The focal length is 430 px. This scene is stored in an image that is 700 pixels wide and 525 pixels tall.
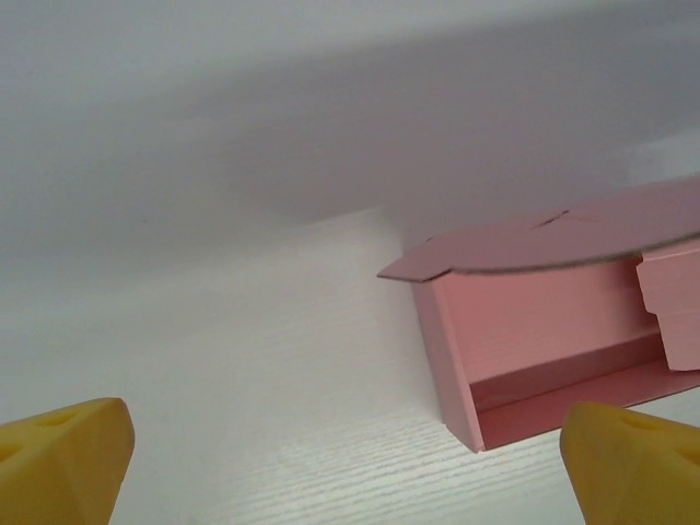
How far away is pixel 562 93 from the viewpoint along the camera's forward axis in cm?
26.1

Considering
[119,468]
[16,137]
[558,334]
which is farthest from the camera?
[558,334]

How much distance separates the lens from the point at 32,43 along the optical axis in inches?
8.37

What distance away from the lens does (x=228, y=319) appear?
22.4 cm

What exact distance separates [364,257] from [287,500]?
0.13 metres

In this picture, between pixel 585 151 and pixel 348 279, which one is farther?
pixel 585 151

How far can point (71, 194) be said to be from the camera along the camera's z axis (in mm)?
213

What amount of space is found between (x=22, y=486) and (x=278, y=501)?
181mm

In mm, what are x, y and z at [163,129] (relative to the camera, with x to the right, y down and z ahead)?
(-95, -69, 222)

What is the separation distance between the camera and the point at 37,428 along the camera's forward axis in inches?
2.93

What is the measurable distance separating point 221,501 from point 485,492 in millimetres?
143

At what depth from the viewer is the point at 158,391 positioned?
0.710ft

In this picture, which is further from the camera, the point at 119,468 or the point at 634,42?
the point at 634,42

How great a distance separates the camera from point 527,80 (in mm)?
257

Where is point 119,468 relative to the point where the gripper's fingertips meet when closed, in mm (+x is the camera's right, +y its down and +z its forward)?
(-50, 9, -4)

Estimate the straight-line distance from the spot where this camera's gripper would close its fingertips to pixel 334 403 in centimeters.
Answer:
14.3

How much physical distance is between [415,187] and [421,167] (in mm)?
12

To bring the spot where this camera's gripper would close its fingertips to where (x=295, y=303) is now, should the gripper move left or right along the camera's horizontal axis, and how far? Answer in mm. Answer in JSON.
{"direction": "left", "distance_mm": 29}

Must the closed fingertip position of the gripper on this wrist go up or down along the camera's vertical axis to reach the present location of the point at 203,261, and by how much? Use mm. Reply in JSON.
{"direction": "up", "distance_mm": 35}

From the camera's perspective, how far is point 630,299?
0.857 ft

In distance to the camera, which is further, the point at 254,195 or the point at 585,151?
the point at 585,151

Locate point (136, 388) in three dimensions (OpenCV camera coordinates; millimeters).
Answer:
(-106, 64, 215)

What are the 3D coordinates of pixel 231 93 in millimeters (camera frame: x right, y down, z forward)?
(-61, -90, 228)

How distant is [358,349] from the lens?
0.23 m

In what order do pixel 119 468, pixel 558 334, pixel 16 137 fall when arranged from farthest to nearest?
pixel 558 334
pixel 16 137
pixel 119 468

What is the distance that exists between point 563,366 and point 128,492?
0.25 metres

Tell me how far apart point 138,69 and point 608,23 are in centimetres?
28.2
